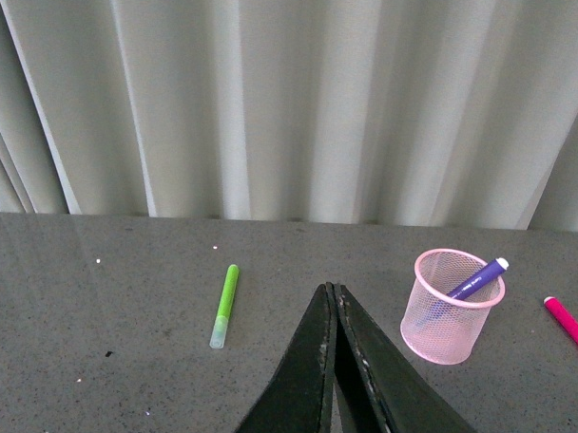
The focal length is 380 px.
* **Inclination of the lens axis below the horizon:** 30°
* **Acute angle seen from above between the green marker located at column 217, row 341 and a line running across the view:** 88°
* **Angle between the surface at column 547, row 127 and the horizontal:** 86°
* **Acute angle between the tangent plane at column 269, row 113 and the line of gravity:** 4°
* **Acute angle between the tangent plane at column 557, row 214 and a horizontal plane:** 89°
